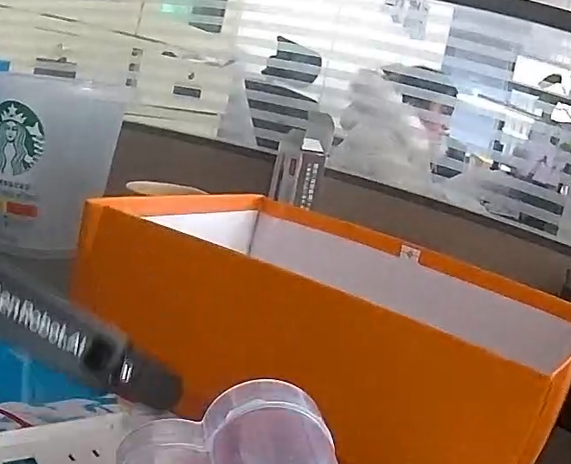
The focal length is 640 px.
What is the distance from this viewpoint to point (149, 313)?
0.355m

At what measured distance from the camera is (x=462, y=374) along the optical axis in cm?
26.4

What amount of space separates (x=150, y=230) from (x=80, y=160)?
277 mm

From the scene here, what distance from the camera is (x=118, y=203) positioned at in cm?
40.8

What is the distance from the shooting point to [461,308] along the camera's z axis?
45.8 centimetres

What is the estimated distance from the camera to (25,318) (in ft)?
0.525

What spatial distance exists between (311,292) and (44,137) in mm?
375

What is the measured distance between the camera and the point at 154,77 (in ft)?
2.528

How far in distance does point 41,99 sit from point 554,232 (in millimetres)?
490

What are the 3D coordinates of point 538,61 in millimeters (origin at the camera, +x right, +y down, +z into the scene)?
(242, -172, 577)

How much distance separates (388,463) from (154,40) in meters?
0.630

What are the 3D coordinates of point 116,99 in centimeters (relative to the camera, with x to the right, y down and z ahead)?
(-15.5, -12.8, 58.9)

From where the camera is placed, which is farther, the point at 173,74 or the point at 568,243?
the point at 173,74

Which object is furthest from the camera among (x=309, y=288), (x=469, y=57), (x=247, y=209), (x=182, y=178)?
(x=182, y=178)

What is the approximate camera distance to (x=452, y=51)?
2.010ft

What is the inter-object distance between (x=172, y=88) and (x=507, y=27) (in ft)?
1.273

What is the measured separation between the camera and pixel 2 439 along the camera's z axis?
0.899ft

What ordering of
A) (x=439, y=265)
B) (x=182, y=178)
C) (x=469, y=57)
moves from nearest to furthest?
1. (x=439, y=265)
2. (x=469, y=57)
3. (x=182, y=178)

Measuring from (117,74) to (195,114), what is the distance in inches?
5.37

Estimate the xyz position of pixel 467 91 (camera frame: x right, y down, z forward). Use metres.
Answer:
(0.178, -0.143, 0.610)

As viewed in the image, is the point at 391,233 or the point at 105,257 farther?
the point at 391,233

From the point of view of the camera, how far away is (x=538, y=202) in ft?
1.921
